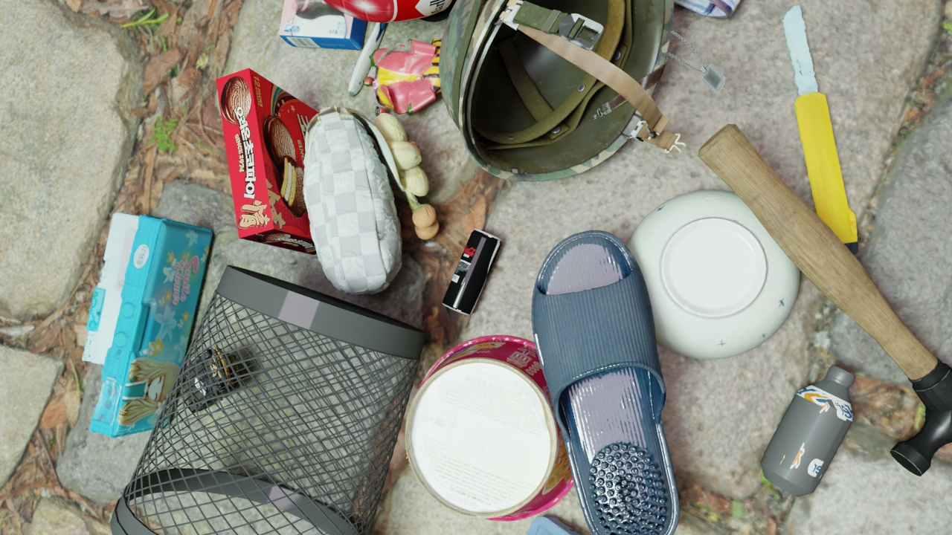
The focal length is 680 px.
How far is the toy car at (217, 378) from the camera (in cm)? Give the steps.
Edge pixels: (182, 396), (251, 356)
Real size ≈ 8.5 cm
Apparent size = √((251 - 182)² + (396 - 356)²) = 80 px
Distance from the camera = focal length × real size / apparent size = 680 × 8.5 / 80 = 72.2 cm
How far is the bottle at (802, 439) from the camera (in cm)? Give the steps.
Edge pixels: (846, 370), (780, 490)
Real size ≈ 11.3 cm
Apparent size = √((846 - 780)² + (490 - 370)²) = 137 px
Distance from the camera = focal length × real size / apparent size = 680 × 11.3 / 137 = 56.1 cm
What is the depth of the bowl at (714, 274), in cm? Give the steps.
Edge pixels: (642, 274), (800, 274)
Real size ≈ 13.6 cm
Apparent size = 800 - 642 = 158 px
Distance from the camera = focal length × real size / apparent size = 680 × 13.6 / 158 = 58.5 cm
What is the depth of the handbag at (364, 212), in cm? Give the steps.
Edge pixels: (341, 106), (375, 293)
Real size ≈ 18.4 cm
Apparent size = √((375 - 341)² + (293 - 106)²) = 190 px
Distance from the camera = focal length × real size / apparent size = 680 × 18.4 / 190 = 65.9 cm
